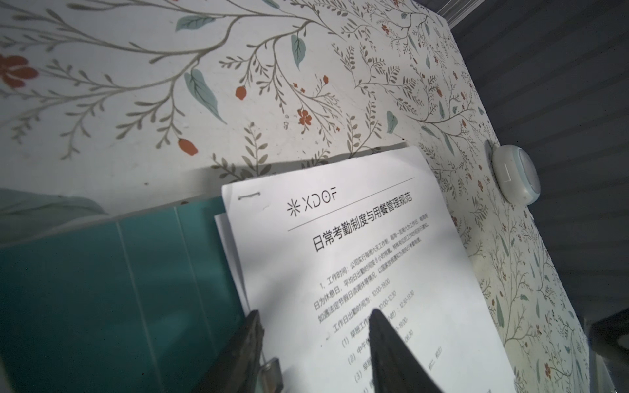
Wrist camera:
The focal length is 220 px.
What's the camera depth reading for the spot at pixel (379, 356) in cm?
8.0
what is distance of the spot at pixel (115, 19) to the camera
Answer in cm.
11.1
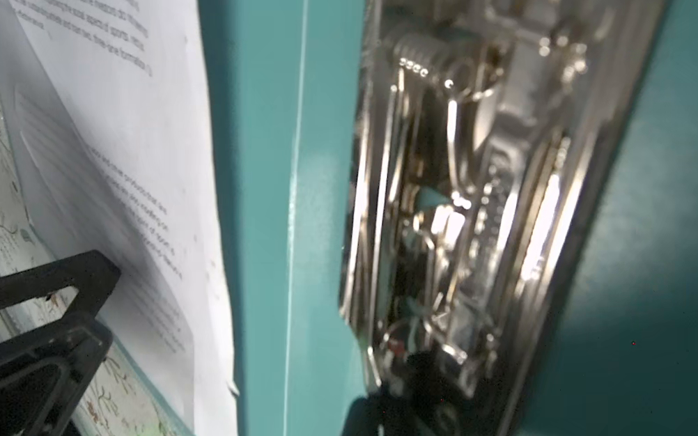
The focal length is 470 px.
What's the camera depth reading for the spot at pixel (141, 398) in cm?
24.0
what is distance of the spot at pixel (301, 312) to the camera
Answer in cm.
11.4
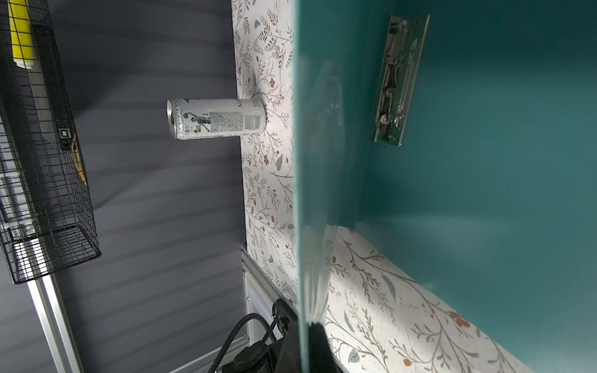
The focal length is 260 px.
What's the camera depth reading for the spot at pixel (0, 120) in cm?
39.7
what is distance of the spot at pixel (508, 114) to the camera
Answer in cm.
16.2
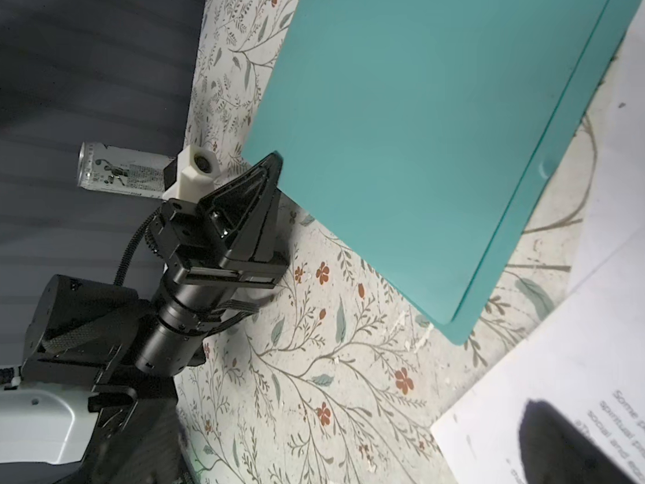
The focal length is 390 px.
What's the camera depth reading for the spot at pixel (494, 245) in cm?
19.1
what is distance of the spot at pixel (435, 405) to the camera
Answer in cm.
21.7
